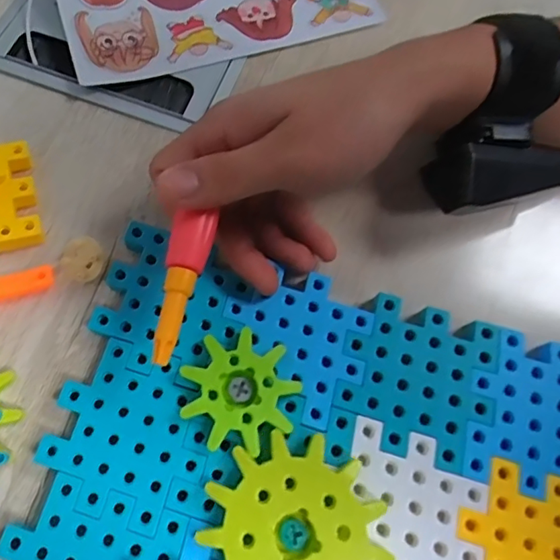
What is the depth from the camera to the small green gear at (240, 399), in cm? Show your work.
Edges: (248, 327), (248, 454)
True span across the line of sight ≈ 5.7 cm
Apparent span = 454 - 327 = 127 px
Focal length ≈ 530 px
Distance from the camera = focal length · true span / apparent span = 530 · 5.7 / 127 = 23.8 cm
